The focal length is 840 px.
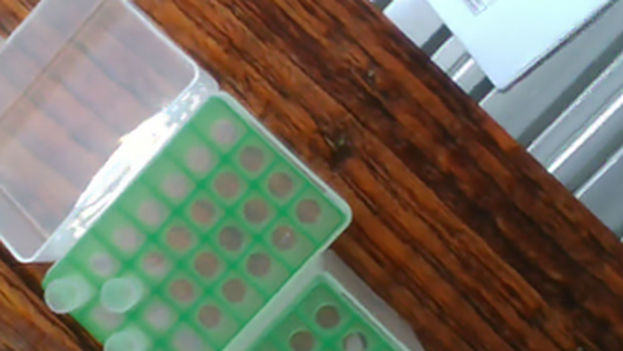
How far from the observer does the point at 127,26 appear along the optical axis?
509 mm

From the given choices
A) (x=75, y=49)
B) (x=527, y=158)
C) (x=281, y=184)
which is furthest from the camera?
(x=527, y=158)

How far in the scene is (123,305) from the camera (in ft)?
1.250

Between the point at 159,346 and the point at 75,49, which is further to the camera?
the point at 75,49

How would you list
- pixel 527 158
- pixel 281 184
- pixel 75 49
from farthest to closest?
pixel 527 158 > pixel 75 49 > pixel 281 184

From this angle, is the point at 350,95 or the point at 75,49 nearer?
the point at 75,49

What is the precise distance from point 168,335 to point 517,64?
0.265 meters

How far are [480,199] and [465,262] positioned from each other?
0.130 feet

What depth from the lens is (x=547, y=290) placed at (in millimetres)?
510

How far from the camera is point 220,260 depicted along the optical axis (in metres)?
0.385

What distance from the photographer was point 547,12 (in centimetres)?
50.4

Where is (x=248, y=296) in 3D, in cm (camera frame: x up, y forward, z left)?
(-5.6, 38.4, 2.9)

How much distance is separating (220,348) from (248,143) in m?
0.095

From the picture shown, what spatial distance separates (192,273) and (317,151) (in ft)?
0.505

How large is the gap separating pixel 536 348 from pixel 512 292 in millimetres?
38

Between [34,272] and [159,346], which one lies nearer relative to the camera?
[159,346]

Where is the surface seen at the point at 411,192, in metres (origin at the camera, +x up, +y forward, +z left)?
(-0.010, 0.512, -0.061)

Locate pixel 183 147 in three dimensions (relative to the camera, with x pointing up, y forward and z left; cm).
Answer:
(1.3, 38.5, 5.9)

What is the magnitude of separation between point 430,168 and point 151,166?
0.632 ft

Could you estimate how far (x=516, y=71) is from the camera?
50.6 cm

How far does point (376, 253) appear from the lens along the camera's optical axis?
1.688 ft

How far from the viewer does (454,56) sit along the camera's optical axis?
51.0 cm

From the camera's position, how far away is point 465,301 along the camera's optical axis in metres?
0.512
